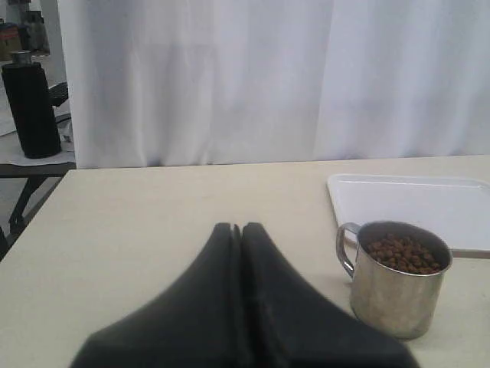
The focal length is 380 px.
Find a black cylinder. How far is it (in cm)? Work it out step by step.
Position in the image: (31, 107)
Endpoints: (17, 52), (44, 157)
Span in the image = √((44 − 17)² + (157 − 52)²) = 108 px
Real span ≈ 20.0 cm
Depth = focal length × real span / span in the image = 380 × 20.0 / 108 = 70.4 cm
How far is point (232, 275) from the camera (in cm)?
8.5
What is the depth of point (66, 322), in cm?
36.9
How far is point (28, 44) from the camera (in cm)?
452.4
